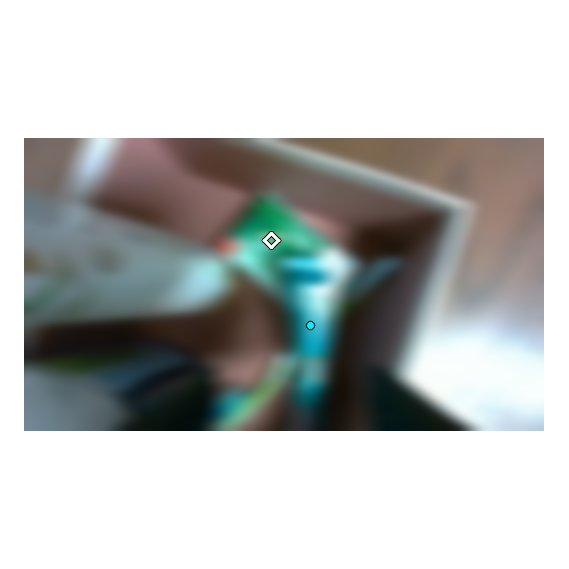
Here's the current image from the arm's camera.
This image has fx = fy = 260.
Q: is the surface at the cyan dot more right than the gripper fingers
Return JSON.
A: {"answer": true}
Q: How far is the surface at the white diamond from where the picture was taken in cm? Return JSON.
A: {"answer_cm": 19.6}
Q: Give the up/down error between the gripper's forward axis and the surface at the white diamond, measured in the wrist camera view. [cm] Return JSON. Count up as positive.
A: {"up_cm": 1.5}
